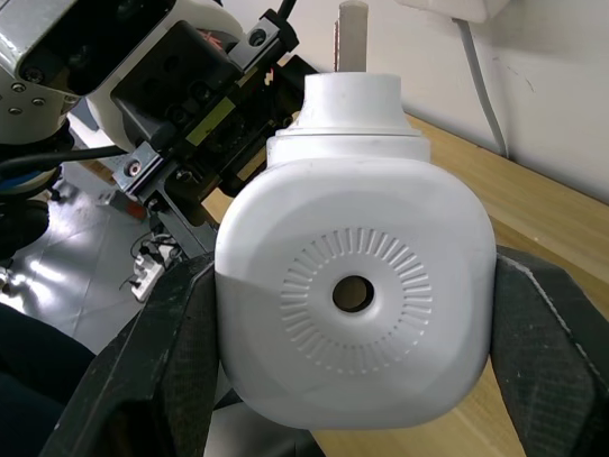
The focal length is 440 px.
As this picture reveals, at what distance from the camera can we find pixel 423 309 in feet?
0.288

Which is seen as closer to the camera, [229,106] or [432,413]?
[432,413]

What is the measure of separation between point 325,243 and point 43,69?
85 mm

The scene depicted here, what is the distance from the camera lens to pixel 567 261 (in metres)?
0.310

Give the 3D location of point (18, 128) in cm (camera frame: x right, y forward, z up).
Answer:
(-14.3, 21.8, 5.0)

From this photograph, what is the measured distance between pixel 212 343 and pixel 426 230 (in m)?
0.048

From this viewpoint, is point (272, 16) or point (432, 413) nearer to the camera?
point (432, 413)

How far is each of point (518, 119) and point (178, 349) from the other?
34.8cm

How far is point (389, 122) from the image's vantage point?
0.089 m

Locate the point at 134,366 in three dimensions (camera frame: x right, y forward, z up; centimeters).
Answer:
(-2.4, 6.3, -1.9)

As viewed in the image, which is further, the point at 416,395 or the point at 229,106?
the point at 229,106

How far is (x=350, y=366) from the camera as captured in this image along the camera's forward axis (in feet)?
0.293

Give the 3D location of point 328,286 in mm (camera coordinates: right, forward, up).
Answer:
(5, 88, -12)

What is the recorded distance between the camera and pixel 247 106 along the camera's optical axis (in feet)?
0.487

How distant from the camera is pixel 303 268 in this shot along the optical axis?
0.086 metres

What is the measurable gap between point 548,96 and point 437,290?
270 mm

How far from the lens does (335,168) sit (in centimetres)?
8.3

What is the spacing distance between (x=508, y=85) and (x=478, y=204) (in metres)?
0.276

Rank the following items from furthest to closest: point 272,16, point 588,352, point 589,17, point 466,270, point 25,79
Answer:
point 589,17
point 272,16
point 25,79
point 466,270
point 588,352

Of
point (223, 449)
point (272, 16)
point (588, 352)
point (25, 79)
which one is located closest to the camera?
point (588, 352)

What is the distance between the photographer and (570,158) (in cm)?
33.2

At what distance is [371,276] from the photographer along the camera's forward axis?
87 millimetres
